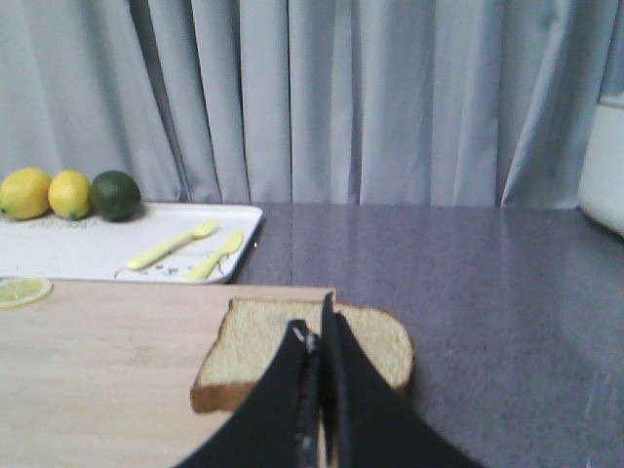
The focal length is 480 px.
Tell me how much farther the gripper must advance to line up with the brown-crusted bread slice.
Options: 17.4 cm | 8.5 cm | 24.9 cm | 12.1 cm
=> 17.4 cm
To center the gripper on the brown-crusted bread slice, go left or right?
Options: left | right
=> left
